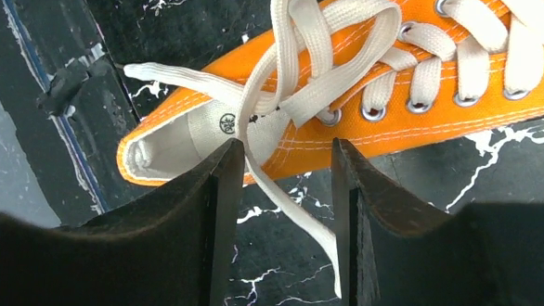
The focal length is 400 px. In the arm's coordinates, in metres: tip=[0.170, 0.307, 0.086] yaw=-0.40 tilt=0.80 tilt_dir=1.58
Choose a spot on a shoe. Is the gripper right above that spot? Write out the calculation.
Shoe: at (525, 12)
Going straight down, the gripper lands at: (292, 142)
Gap right in the image ≈ 0.079 m
Gap up in the image ≈ 0.049 m
Image right, in the arm's axes = (cos(yaw), sin(yaw)) = (cos(-0.40), sin(-0.40)) = (0.921, -0.389)
Image up, in the arm's axes = (-sin(yaw), cos(yaw)) = (0.389, 0.921)
Move = gap right · image right + gap up · image up = 0.079 · (0.921, -0.389) + 0.049 · (0.389, 0.921) = (0.092, 0.014) m
Target = tip + move = (0.170, 0.307) + (0.092, 0.014) = (0.262, 0.321) m
Length of the move = √(0.092² + 0.014²) = 0.093 m
Lined up (within 0.02 m)? 0.093 ≥ 0.02, so no
